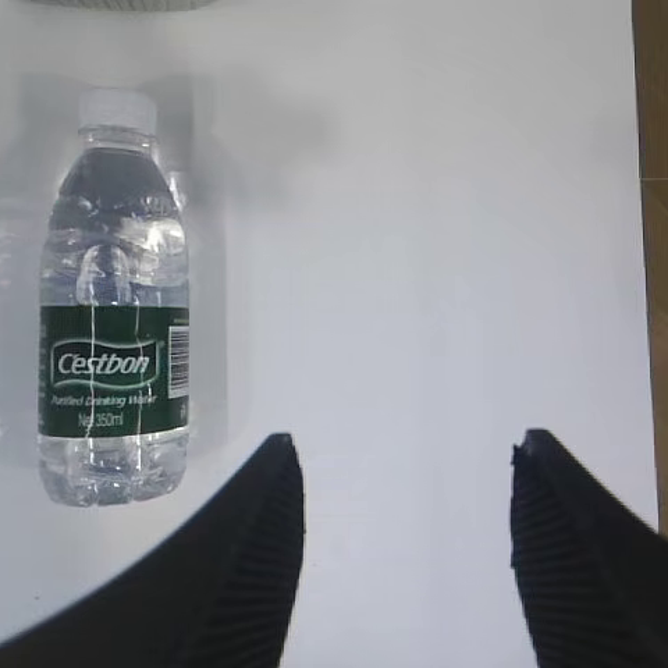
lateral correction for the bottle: Left 4.6 inches.
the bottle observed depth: 11.1 inches.
